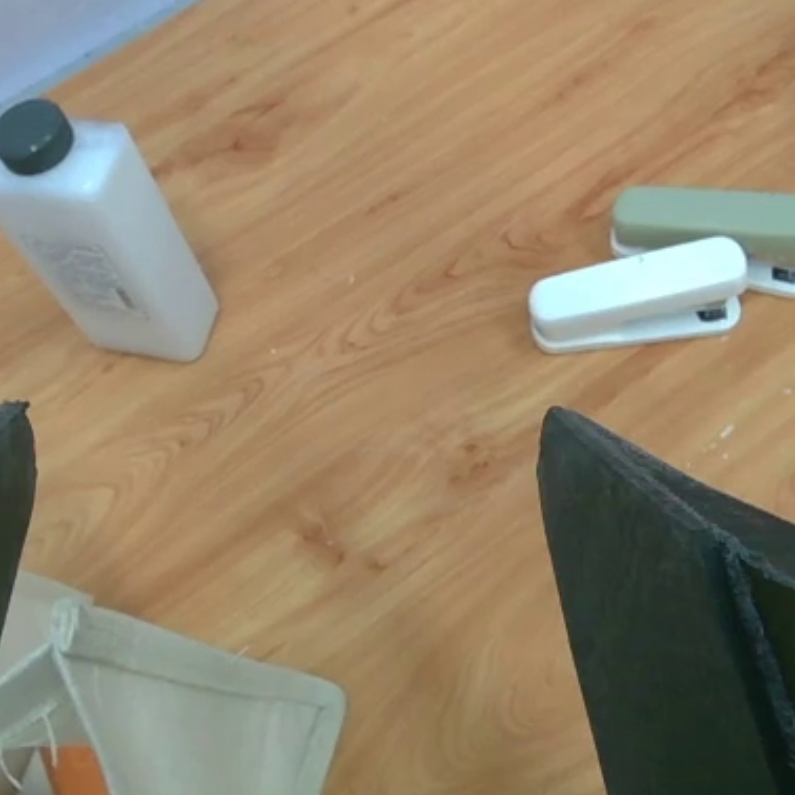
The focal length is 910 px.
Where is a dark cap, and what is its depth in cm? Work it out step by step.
Pixel: (30, 133)
Endpoints: (4, 164), (59, 109)
Span in the image = sqrt((59 - 4)^2 + (164 - 109)^2) = 78 px
Actual span ≈ 3.5 cm
Depth = focal length * actual span / span in the image = 910 * 3.5 / 78 = 40.8 cm
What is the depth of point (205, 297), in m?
0.527
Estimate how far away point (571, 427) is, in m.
0.133
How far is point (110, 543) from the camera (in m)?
0.490
